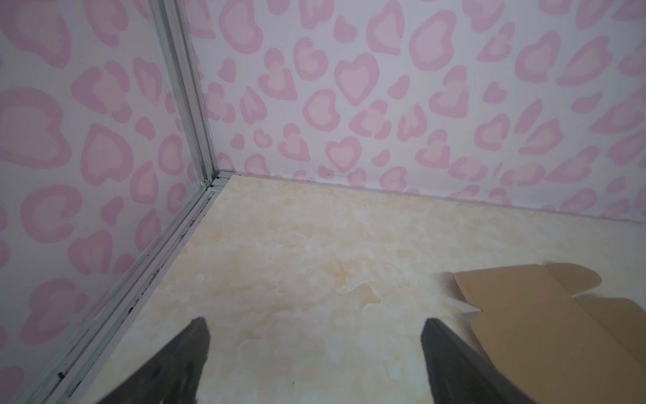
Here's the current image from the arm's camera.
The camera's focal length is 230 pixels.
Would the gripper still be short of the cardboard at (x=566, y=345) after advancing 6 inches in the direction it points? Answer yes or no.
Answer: No.
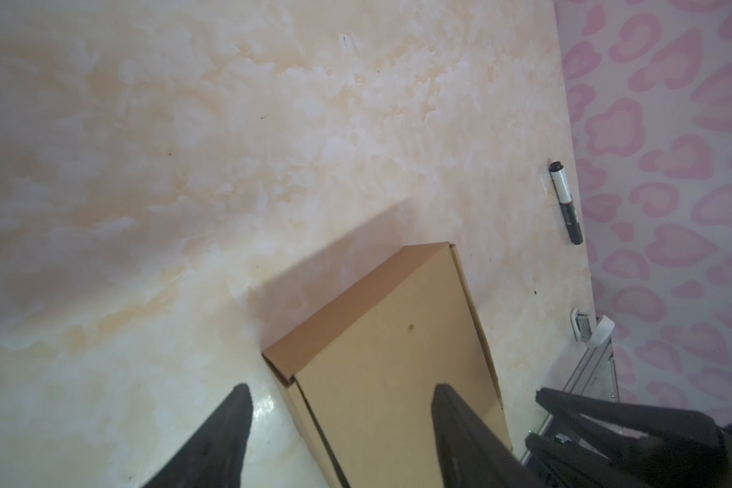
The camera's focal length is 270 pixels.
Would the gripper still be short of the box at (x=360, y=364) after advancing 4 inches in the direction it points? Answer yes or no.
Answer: No.
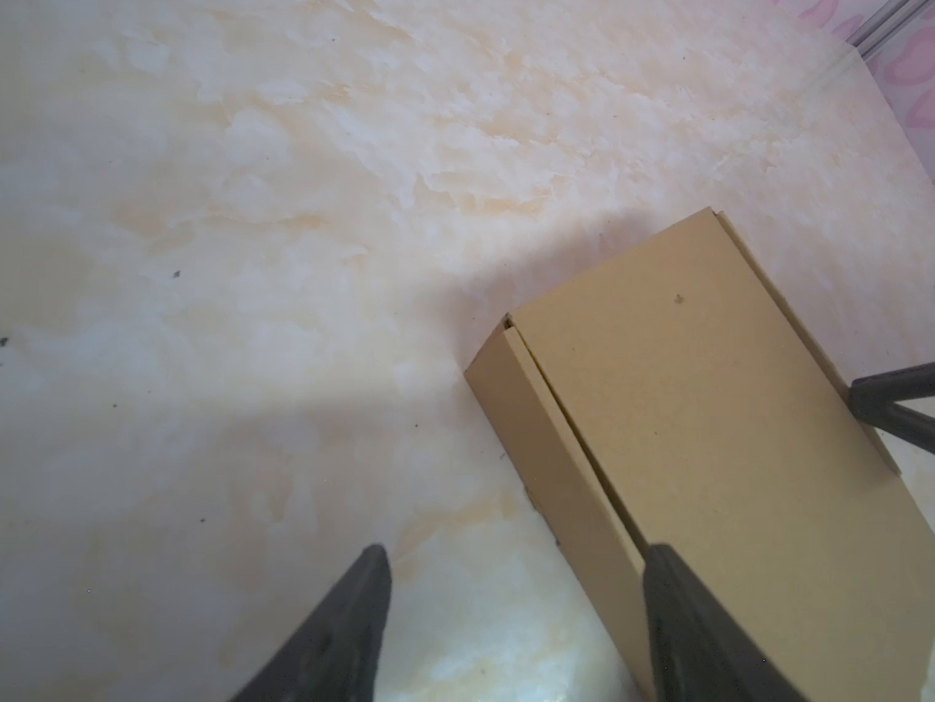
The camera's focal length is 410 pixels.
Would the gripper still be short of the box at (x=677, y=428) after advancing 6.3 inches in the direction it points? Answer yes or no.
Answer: No.
